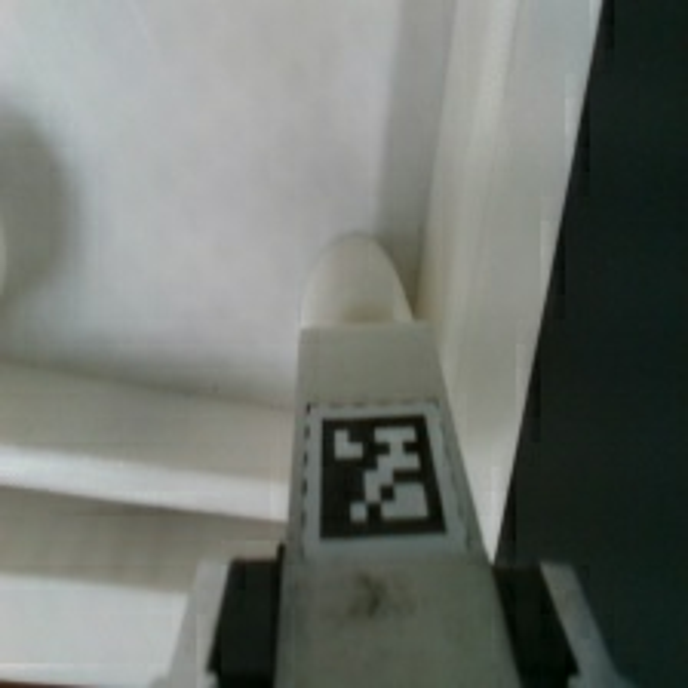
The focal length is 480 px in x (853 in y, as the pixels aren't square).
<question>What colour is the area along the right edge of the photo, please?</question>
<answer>It is a very dark, nearly black colour.</answer>
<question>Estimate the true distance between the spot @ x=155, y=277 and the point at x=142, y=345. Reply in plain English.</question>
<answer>It's about 13 millimeters.</answer>
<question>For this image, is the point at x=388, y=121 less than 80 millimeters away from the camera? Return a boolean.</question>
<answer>False</answer>
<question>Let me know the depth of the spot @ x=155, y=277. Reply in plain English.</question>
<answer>Depth: 140 millimeters.</answer>
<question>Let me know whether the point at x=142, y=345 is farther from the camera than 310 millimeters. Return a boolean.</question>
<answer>False</answer>
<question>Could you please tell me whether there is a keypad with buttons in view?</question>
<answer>No, there is no keypad in view.</answer>
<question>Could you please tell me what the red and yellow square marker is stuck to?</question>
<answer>The marker is actually black and white; it's on the gripper.</answer>
